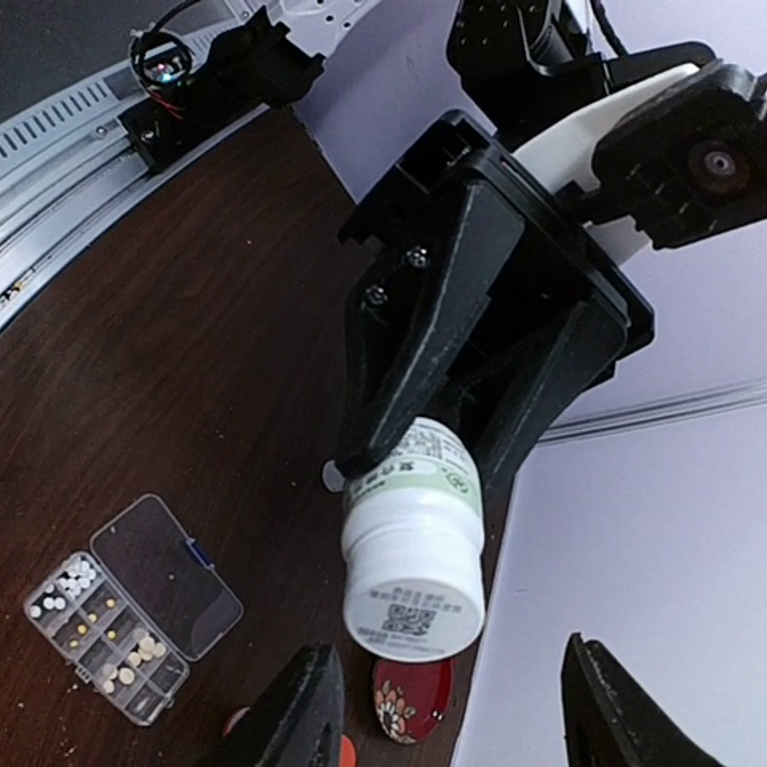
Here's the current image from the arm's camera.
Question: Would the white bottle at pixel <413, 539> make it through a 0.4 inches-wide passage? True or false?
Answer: False.

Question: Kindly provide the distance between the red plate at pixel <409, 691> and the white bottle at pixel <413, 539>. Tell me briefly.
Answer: Close to 22.9 inches.

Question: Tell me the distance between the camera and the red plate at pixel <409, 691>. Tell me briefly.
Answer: It's roughly 22.2 inches from the lens.

